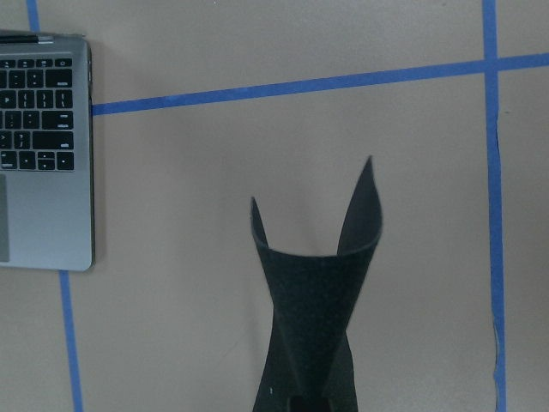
<question>what is distance of the point at column 360, row 395 to the camera
Report lengths in m. Round it. Answer in a sentence.</question>
<answer>In this image, the depth of the point at column 360, row 395 is roughly 0.35 m.</answer>
<question>Depth estimate for the point at column 364, row 63, please. Report lengths in m. Round it. Answer in a sentence.</question>
<answer>The depth of the point at column 364, row 63 is 0.33 m.</answer>
<question>I need the actual distance from the point at column 56, row 73 to the point at column 364, row 63, not the on-screen one. Report lengths in m. Round it. Answer in a sentence.</question>
<answer>A string stretched from the point at column 56, row 73 to the point at column 364, row 63 would measure 0.27 m.</answer>
<question>What's the z-distance of the point at column 334, row 226 from the camera (m)? Round it. Answer in a sentence.</question>
<answer>From the lens, the point at column 334, row 226 is about 0.34 m away.</answer>
<question>does the point at column 208, row 25 exceed 0.6 m in distance from the camera</question>
<answer>No.</answer>
<question>how far the point at column 433, row 39 from the point at column 334, row 226
Report lengths in m. Round it. Answer in a sentence.</question>
<answer>The distance separating the point at column 433, row 39 and the point at column 334, row 226 is roughly 0.17 m.</answer>
